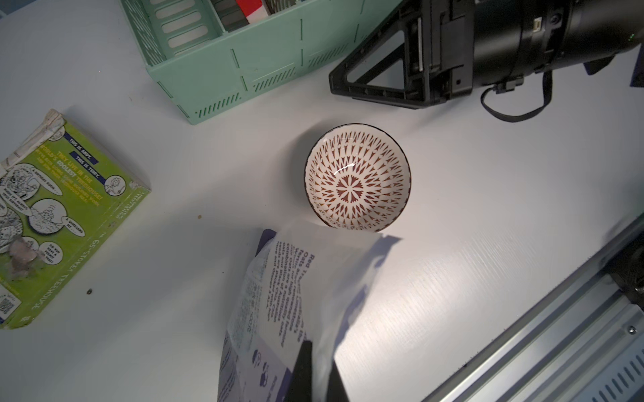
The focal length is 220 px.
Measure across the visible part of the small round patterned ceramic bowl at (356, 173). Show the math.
Real size ≈ 12.1 cm
Edge pixels: (305, 171), (411, 182)
Size in the image = √((411 - 305)² + (182 - 171)²) = 107 px
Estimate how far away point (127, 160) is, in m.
0.289
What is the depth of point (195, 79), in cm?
24.0
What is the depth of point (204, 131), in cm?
29.7
